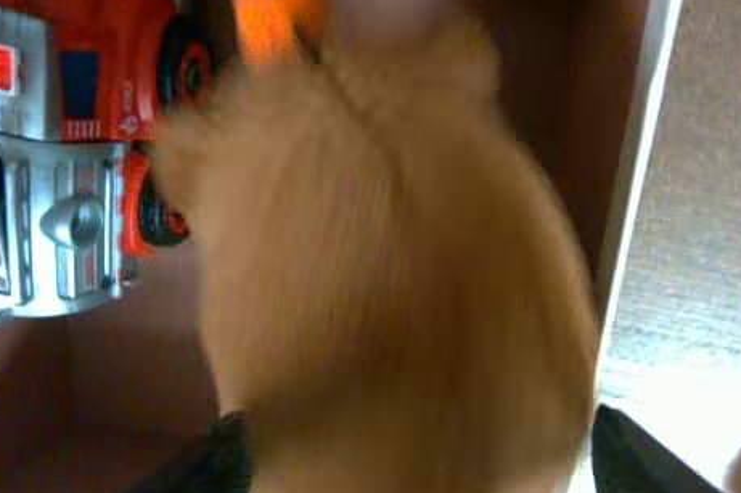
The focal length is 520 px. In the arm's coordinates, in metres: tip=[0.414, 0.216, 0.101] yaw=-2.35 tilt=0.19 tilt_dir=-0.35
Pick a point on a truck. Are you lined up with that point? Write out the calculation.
Truck: pixel (44, 153)
Where the gripper would land: (407, 439)
Offset right in the image: about -0.095 m
Offset up in the image: about 0.048 m
Image right, in the arm's axes = (cos(yaw), sin(yaw)) = (cos(-2.35), sin(-2.35)) = (-0.703, -0.711)
Image up, in the arm's axes = (-sin(yaw), cos(yaw)) = (0.711, -0.703)
Move = offset right * image right + offset up * image up = -0.095 * (-0.703, -0.711) + 0.048 * (0.711, -0.703) = (0.101, 0.034) m
New position = tip + move = (0.414, 0.216) + (0.101, 0.034) = (0.515, 0.250) m
Length of the move = sqrt(0.101^2 + 0.034^2) = 0.107 m
Lined up (within 0.02 m)? 0.107 >= 0.02, so no
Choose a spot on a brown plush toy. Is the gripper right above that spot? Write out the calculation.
Brown plush toy: pixel (396, 267)
Where the gripper would land: (407, 439)
Offset right in the image: about -0.003 m
Offset up in the image: about 0.029 m
Image right, in the arm's axes = (cos(yaw), sin(yaw)) = (cos(-2.35), sin(-2.35)) = (-0.703, -0.711)
Image up, in the arm's axes = (-sin(yaw), cos(yaw)) = (0.711, -0.703)
Move = offset right * image right + offset up * image up = -0.003 * (-0.703, -0.711) + 0.029 * (0.711, -0.703) = (0.023, -0.018) m
New position = tip + move = (0.414, 0.216) + (0.023, -0.018) = (0.437, 0.198) m
Length of the move = sqrt(0.023^2 + (-0.018)^2) = 0.029 m
Lined up (within 0.02 m)? 0.029 >= 0.02, so no
